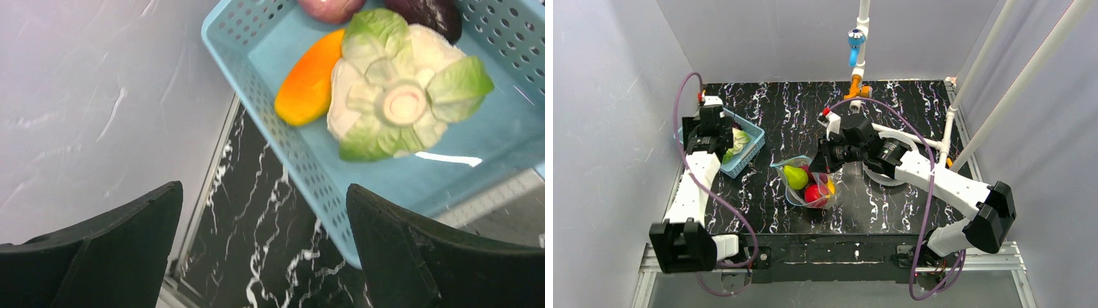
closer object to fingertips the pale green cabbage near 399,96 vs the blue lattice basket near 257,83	The pale green cabbage
